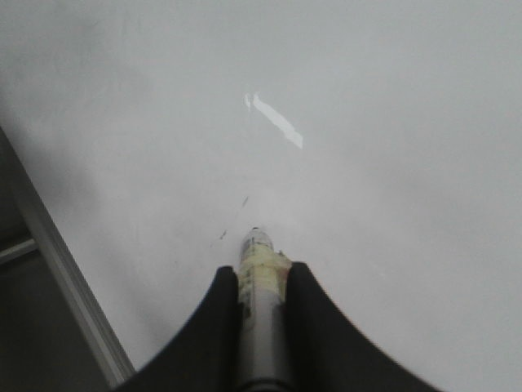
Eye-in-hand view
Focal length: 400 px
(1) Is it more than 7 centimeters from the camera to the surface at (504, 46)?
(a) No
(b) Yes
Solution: b
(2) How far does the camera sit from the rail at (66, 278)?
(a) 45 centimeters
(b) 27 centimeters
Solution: b
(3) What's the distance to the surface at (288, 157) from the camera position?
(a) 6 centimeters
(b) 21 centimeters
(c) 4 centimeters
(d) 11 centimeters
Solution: b
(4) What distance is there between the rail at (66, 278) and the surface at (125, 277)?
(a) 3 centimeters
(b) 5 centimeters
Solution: b
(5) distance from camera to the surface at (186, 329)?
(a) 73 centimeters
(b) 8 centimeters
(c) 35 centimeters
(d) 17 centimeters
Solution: b
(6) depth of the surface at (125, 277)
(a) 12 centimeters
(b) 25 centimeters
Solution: b
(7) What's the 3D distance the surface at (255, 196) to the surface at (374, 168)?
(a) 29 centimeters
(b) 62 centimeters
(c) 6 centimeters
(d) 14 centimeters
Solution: c
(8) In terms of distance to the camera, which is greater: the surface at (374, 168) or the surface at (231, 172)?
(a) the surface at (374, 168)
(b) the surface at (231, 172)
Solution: b
